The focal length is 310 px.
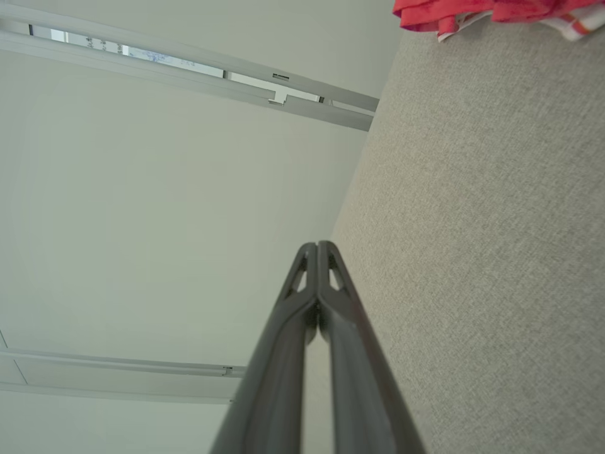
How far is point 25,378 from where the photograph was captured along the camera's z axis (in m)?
1.087

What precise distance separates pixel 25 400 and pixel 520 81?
5.368 feet

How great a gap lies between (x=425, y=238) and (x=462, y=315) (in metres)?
0.066

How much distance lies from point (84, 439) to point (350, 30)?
1.448m

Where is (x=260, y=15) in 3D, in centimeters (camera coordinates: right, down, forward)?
(-8.2, -41.5, 60.1)

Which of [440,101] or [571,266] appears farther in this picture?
[440,101]

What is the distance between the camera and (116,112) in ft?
2.140

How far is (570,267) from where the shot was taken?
0.440 feet

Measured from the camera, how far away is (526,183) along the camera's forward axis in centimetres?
16.0

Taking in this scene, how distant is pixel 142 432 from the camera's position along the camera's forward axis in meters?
1.078

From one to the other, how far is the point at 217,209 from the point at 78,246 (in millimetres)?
383

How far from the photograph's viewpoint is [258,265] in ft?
3.036

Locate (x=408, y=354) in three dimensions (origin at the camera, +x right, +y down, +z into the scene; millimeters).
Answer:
(81, 97, 235)

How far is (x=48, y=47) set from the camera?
1.866 feet

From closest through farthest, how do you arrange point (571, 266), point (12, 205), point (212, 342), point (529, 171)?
point (571, 266) < point (529, 171) < point (12, 205) < point (212, 342)

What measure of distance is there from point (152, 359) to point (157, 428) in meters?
0.254

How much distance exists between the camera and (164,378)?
45.19 inches

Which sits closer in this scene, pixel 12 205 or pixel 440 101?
pixel 440 101

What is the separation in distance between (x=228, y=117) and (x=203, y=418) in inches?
42.70

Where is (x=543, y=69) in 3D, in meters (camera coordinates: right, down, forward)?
(0.128, -0.084, 0.158)

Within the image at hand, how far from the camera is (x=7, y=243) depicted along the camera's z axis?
78.8 centimetres

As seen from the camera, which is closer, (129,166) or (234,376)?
(129,166)

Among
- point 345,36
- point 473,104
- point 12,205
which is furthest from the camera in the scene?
point 12,205
